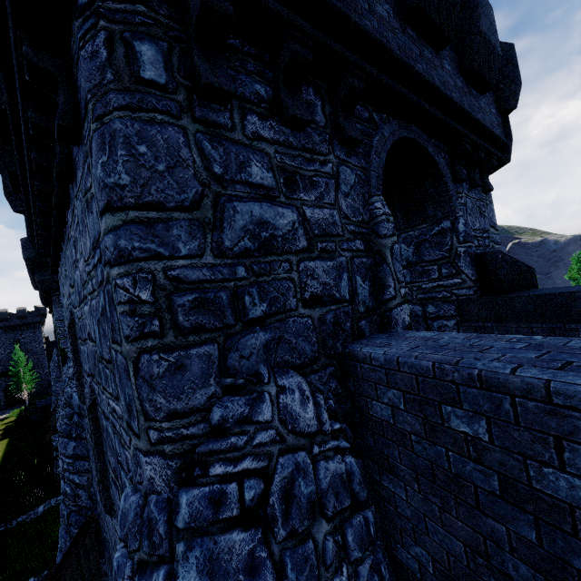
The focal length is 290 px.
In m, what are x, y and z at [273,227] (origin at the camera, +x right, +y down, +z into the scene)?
(-0.18, -0.66, 3.05)

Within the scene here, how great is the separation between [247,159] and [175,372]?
2.13m

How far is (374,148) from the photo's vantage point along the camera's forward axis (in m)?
4.39

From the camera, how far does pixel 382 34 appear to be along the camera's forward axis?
4.12 m

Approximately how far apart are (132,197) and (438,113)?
554cm

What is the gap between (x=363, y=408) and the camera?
3244 millimetres

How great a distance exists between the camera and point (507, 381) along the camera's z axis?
1.83 m

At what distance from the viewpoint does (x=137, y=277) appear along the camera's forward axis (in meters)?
2.29

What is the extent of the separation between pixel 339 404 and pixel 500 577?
1741mm

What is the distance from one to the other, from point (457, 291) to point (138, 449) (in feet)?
21.1

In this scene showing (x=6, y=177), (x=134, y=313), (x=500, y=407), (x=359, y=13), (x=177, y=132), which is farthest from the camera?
(x=6, y=177)

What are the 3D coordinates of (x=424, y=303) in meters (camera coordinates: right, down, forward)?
(3.20, 0.31, 6.94)

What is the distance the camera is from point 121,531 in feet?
8.45

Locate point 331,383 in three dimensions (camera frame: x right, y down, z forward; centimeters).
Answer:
(47, 106, 331)

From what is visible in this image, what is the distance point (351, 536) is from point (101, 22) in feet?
15.5

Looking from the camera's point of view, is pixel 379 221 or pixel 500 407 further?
pixel 379 221

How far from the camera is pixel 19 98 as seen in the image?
342 centimetres

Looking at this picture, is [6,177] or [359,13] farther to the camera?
[6,177]

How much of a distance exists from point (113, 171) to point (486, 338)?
3.56 m

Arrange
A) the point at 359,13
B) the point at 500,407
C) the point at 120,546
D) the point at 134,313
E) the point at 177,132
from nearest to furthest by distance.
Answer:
the point at 500,407
the point at 134,313
the point at 177,132
the point at 120,546
the point at 359,13

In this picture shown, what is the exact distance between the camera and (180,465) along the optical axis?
2266 millimetres

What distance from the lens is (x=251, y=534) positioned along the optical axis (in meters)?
2.05
